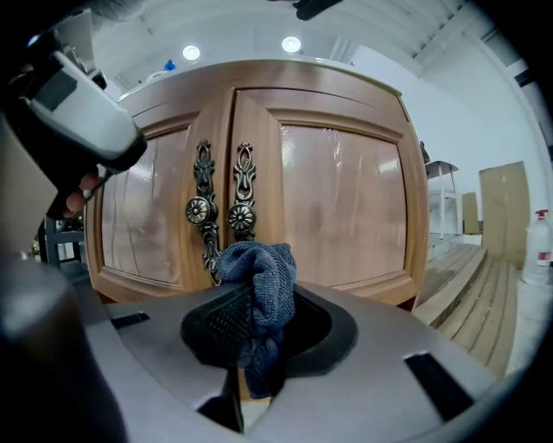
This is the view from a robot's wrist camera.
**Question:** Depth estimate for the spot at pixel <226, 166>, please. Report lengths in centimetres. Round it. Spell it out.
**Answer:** Eleven centimetres.

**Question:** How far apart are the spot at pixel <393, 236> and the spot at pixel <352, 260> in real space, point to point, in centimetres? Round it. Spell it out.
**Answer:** Seven centimetres.

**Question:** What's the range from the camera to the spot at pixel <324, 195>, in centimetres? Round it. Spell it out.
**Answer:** Twelve centimetres.

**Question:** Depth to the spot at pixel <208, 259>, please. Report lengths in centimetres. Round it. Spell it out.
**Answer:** Eleven centimetres.

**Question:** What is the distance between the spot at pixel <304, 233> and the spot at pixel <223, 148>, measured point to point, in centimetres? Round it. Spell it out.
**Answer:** Eleven centimetres.

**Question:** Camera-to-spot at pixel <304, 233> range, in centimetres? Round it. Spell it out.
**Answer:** Twelve centimetres.

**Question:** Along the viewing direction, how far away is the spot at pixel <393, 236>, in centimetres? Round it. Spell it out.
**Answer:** Thirteen centimetres.

